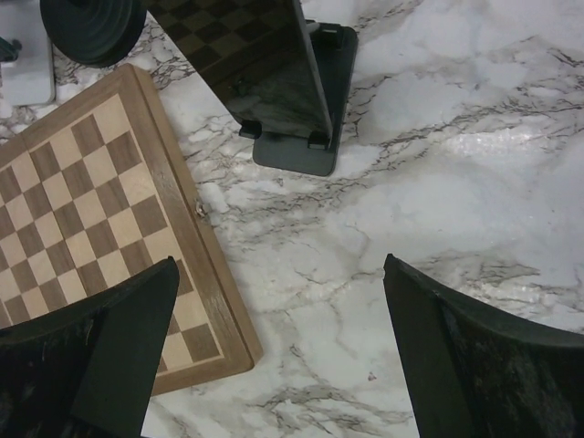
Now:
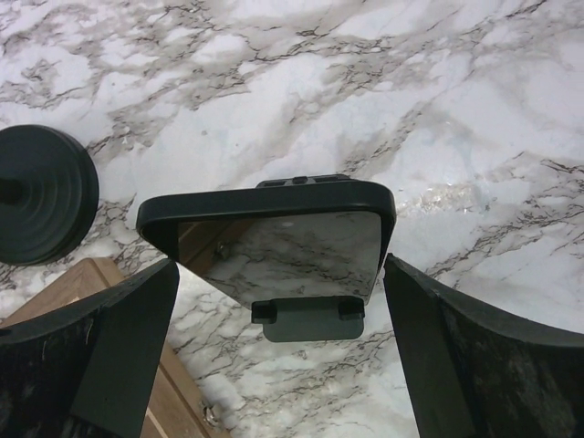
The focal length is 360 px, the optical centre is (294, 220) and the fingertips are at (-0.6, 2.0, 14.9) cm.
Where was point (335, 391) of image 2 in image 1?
[298, 216]
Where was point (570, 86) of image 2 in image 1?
out of view
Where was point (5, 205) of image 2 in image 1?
[73, 6]
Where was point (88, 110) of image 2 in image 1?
out of view
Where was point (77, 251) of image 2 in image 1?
[124, 61]
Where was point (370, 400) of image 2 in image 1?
[324, 230]
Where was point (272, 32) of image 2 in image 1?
out of view
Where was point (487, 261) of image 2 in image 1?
[459, 137]
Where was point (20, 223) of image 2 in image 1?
[82, 25]
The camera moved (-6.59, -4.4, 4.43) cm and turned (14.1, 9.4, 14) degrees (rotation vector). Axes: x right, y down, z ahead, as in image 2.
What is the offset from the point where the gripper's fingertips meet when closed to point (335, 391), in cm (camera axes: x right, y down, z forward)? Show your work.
Match in image 1: (298, 216)
Lens distortion: small
With the camera's turn undone = (298, 216) rotated by (-14.1, -9.4, -14) degrees = (248, 313)
Disparity in x = 248 - 335 = -87 px
Pixels from centre = 248 - 294 = -46 px
Depth = (focal length · move right - pixels from centre · move ahead) / disparity = (360 · (-6.59) - (-46) · 4.43) / (-87) = (-2372.4 - (-203.78)) / (-87) = -2168.62 / (-87) = 24.9 cm
Right of the camera = (x - centre x) · depth / focal length = (335 - 294) · 24.9 / 360 = 2.8 cm
Down from the camera = (y - centre y) · depth / focal length = (391 - 220) · 24.9 / 360 = 11.8 cm
From the fingertips = (right, down, depth) - fingertips = (2.8, 11.8, 24.9) - (-0.6, 2.0, 14.9) = (3.4, 9.8, 10.0) cm
Is that point where the fingertips would close? no
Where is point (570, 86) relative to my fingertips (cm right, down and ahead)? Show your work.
Match in image 1: out of view, so can't triangulate
Depth by eye ≈ 24.5 cm
Right of the camera ≈ 19.1 cm
Down from the camera ≈ -9.3 cm
From the fingertips = (right, down, depth) - fingertips = (19.1, -9.3, 24.5) - (-0.6, 2.0, 14.9) = (19.7, -11.3, 9.6) cm
Is that point where the fingertips would close? no
